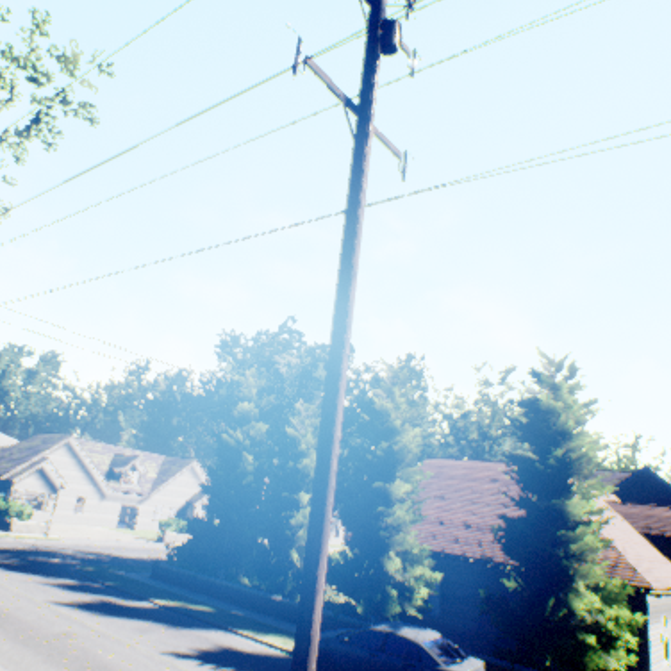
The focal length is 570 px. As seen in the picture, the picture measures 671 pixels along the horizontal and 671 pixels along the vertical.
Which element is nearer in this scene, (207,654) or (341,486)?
(207,654)

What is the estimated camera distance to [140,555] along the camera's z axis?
35657 mm

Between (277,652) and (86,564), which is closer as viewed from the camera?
(277,652)

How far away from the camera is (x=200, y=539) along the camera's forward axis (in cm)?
2750

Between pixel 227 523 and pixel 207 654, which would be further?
pixel 227 523

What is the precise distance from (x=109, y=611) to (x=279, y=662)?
22.5 ft

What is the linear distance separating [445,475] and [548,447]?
10189 millimetres

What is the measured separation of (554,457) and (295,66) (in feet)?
54.3

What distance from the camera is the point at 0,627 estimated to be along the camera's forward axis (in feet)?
50.7

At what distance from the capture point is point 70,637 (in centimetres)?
1557

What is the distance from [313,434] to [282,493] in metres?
2.99

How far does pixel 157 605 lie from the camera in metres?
21.8

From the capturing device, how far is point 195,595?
2471 centimetres

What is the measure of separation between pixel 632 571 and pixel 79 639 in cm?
1776

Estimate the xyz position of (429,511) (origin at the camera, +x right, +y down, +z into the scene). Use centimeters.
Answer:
(410, 799, 2653)

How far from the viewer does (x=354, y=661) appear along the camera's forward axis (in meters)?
15.6

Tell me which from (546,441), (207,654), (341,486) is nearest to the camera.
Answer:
(207,654)

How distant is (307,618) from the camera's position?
5168 millimetres

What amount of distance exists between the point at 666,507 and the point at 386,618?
706 inches

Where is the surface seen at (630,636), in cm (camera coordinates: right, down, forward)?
(864, 894, 1804)

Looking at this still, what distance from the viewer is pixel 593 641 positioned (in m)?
16.9

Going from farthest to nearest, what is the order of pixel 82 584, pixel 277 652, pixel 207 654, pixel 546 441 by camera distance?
pixel 82 584, pixel 546 441, pixel 277 652, pixel 207 654

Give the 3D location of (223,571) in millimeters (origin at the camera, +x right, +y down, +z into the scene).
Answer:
(-5476, 11421, 27281)
